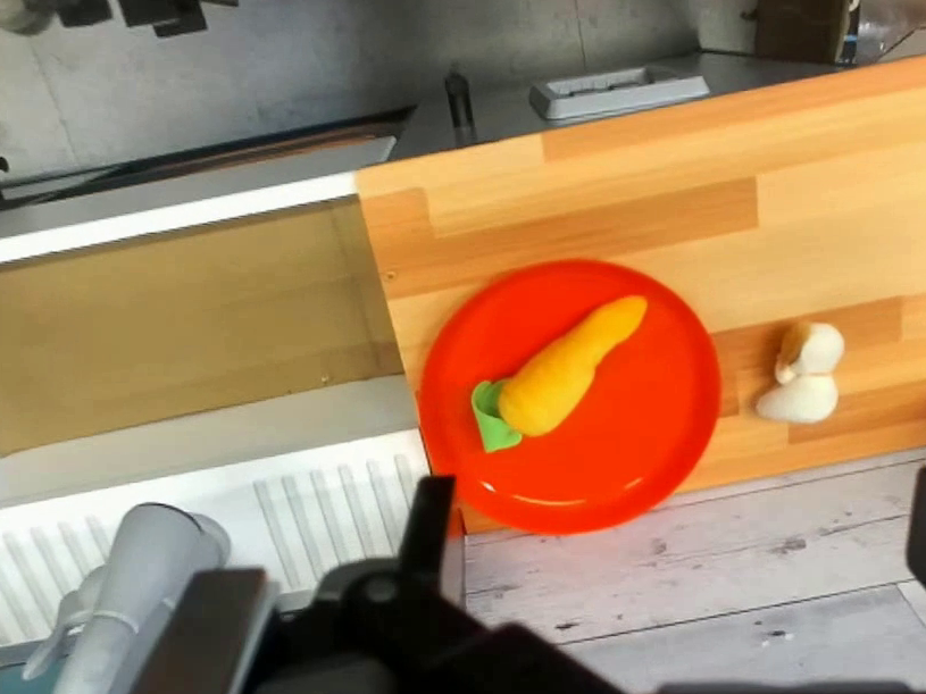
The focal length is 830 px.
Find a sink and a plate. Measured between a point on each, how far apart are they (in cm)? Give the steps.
Sink: at (218, 440), depth ≈ 58.8 cm
Plate: at (637, 443), depth ≈ 55.4 cm
Gap across the image ≈ 29.2 cm
Depth gap = 58.8 - 55.4 = 3.4 cm
Straight-line distance = √(gap across the image² + depth gap²) = √(29.2² + 3.4²) = 29.4 cm
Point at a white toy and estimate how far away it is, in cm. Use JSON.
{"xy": [804, 396], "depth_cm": 54.1}
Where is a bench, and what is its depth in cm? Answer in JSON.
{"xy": [867, 227], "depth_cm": 51.8}
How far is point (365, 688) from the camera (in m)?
0.114
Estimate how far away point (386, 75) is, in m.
0.995
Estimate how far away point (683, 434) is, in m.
0.555
